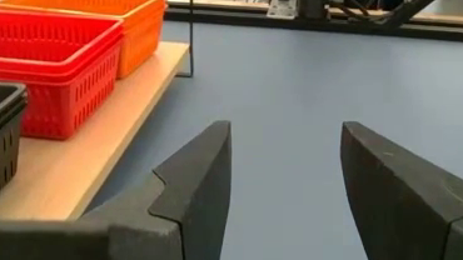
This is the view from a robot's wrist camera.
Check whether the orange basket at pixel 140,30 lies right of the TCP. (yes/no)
no
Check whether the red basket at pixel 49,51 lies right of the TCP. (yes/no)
no
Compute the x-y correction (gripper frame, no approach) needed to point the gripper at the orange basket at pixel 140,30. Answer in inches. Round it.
5 in to the left, 2 in down
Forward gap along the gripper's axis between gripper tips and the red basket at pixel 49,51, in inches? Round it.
11 in
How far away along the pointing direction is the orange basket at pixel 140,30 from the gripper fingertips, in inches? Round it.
13 in
